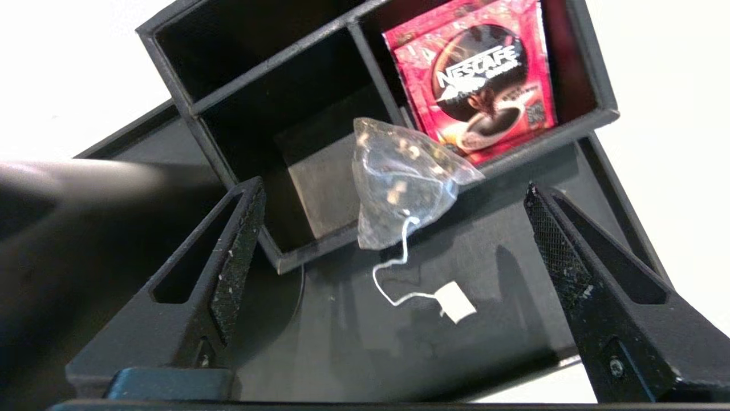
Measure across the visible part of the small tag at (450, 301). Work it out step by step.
Physical size ≈ 2.2 cm
Edges: (442, 288), (462, 318)
Apparent size = √((462 − 442)² + (318 − 288)²) = 36 px
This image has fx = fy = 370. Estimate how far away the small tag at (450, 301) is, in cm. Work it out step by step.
Distance from the camera = focal length × physical size / apparent size = 370 × 2.2 / 36 = 22.6 cm
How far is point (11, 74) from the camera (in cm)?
27.2
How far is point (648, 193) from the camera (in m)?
0.209
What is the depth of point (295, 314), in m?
0.245
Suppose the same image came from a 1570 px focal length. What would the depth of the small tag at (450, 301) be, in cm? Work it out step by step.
Distance from the camera = focal length × physical size / apparent size = 1570 × 2.2 / 36 = 95.9 cm
